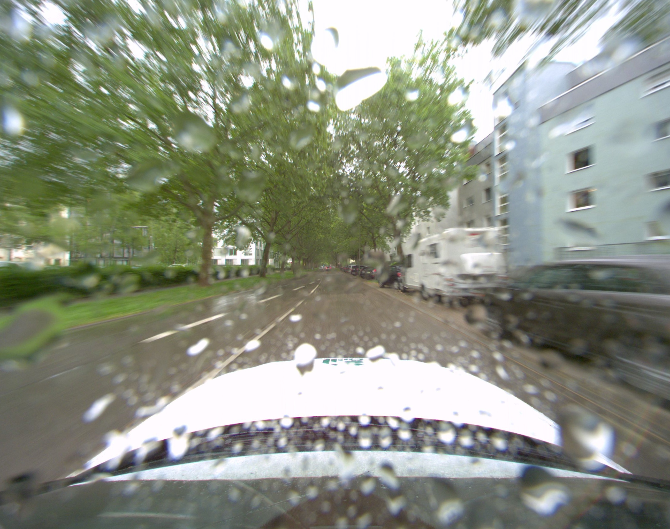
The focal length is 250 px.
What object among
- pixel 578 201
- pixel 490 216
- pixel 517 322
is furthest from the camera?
pixel 490 216

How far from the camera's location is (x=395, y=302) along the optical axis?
34.9 ft

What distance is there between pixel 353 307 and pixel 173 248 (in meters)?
47.0

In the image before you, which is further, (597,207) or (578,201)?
(578,201)

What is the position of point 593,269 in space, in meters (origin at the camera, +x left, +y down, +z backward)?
(-3.70, 0.10, -3.66)

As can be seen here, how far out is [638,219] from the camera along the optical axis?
14760mm

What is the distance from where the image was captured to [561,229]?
18.4m

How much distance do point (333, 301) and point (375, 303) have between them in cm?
188

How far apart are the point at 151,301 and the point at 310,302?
282 inches

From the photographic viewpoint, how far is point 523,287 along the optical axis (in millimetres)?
4513

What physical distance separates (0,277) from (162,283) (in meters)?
9.77

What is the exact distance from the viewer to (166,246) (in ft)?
145

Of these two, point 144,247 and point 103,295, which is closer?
point 103,295

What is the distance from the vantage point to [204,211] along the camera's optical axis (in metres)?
17.4

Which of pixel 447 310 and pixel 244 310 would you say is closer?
pixel 447 310

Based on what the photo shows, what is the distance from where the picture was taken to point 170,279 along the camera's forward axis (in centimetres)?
2048

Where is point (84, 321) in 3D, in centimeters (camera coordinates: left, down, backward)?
(776, 176, -761)

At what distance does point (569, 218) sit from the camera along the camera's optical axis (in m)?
17.9

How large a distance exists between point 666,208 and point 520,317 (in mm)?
17906

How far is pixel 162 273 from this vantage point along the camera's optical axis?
64.5 ft

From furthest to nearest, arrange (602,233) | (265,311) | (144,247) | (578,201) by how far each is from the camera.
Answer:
(144,247) → (578,201) → (602,233) → (265,311)

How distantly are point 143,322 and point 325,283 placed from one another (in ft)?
48.7

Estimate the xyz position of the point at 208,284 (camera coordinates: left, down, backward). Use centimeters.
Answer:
(897, 143, -1714)
